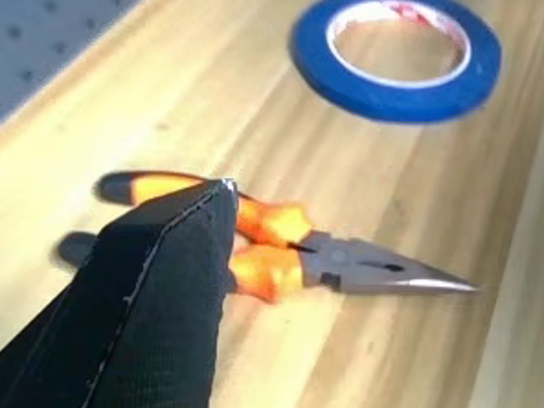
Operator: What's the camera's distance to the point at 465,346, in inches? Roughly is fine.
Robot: 11 in
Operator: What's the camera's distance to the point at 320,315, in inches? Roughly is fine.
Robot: 11 in
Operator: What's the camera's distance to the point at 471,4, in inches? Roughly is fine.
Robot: 16 in
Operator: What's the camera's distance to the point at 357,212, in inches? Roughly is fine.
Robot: 12 in
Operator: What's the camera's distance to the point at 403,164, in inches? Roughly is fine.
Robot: 13 in
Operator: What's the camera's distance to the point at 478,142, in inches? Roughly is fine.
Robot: 13 in
